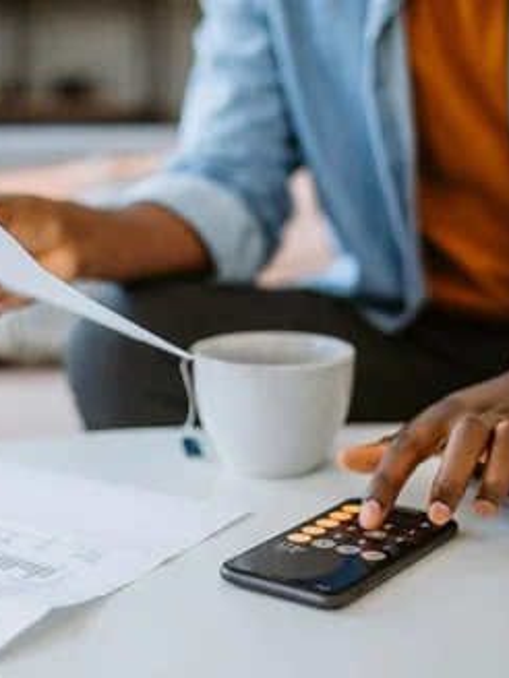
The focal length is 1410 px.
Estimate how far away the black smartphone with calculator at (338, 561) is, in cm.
60.8
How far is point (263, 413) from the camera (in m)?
0.75
